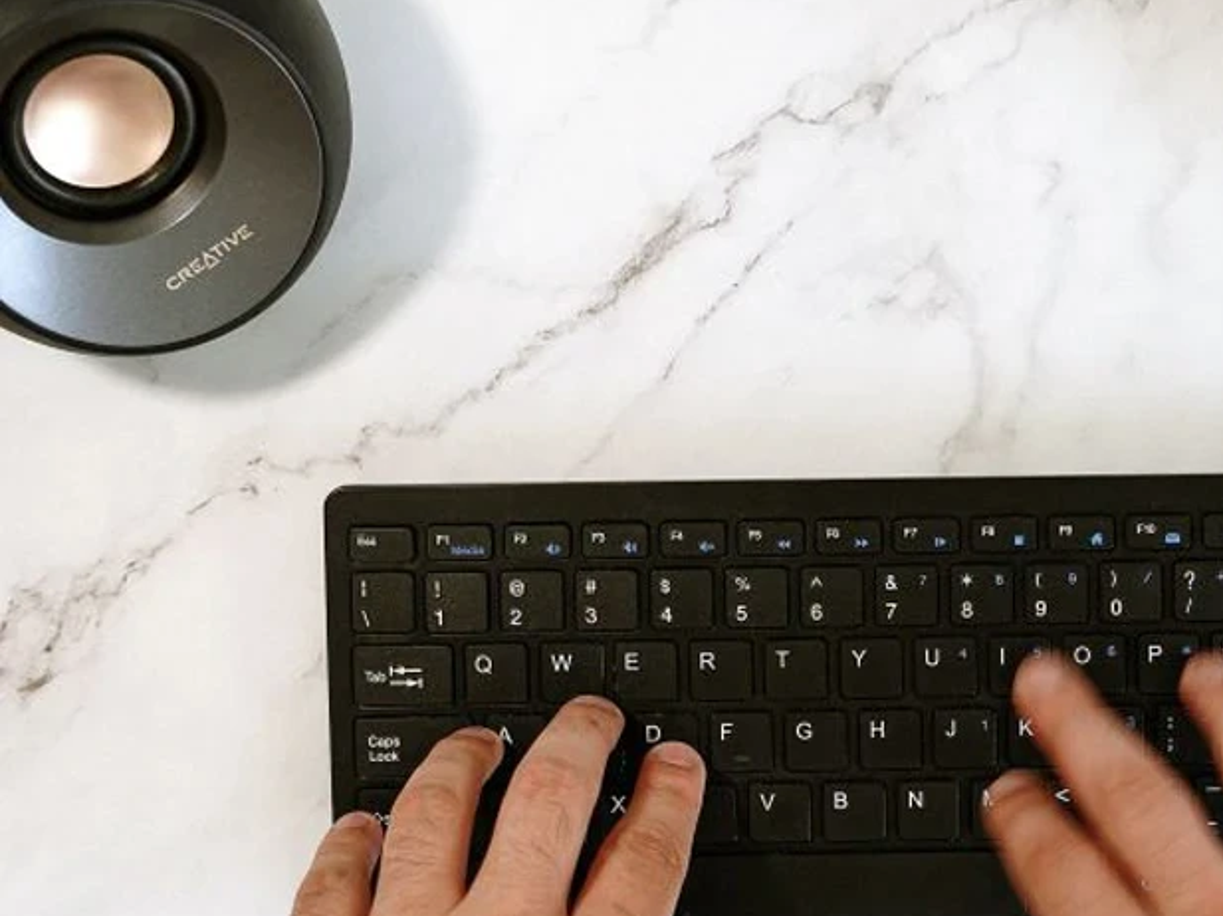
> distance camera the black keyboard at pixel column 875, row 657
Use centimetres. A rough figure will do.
62 centimetres
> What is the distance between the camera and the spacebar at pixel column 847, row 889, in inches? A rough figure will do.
25 inches
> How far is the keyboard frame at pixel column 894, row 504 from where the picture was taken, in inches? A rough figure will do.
24 inches
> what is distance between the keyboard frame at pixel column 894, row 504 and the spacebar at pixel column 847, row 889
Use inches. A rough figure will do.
4 inches
